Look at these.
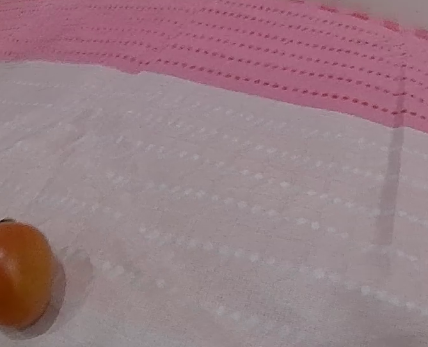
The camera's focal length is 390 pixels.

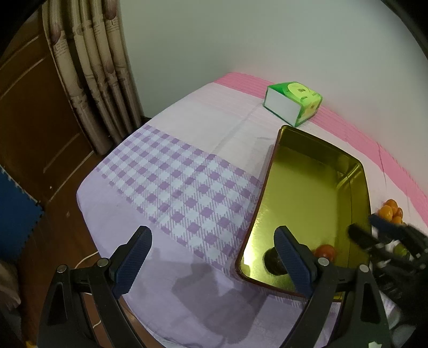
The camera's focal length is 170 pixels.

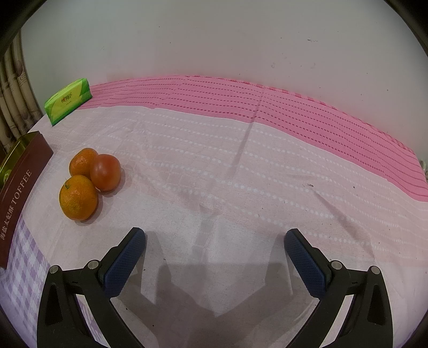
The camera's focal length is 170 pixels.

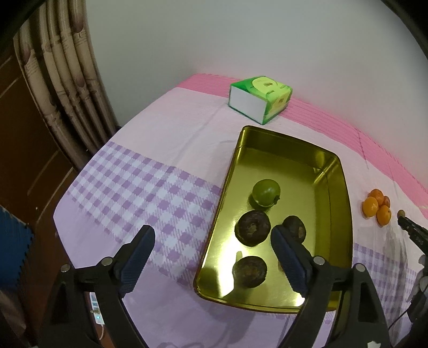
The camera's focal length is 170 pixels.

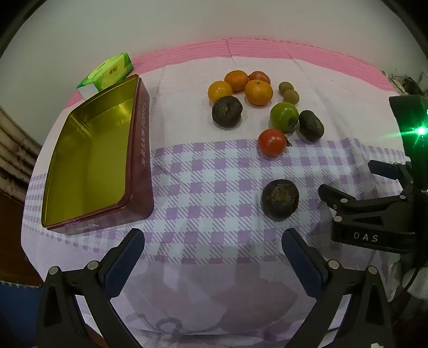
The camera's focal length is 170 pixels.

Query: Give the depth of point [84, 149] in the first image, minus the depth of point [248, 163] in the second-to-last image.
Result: -3.0 in
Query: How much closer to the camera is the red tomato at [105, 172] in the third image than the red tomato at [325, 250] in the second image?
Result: 1.4 in
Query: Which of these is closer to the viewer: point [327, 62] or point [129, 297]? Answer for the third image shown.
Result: point [129, 297]
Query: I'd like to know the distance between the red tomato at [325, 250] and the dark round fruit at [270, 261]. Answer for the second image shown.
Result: around 2.9 in
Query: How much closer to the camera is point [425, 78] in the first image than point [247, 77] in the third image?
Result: 2.2 in
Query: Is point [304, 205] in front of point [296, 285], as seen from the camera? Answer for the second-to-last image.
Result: no
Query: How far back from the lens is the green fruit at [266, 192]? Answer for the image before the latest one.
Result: around 7.7 in
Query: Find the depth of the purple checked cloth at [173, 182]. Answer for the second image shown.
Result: around 9.1 in
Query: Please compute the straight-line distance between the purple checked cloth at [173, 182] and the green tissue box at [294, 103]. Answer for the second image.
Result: around 11.0 in
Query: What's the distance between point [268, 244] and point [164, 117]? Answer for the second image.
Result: around 11.9 in
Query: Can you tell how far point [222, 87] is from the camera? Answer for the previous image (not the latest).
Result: around 16.1 in
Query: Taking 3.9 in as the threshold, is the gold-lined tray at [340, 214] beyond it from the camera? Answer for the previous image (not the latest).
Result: yes
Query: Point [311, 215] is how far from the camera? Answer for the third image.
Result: around 4.8 in
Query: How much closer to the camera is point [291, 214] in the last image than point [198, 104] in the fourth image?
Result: 8.3 in
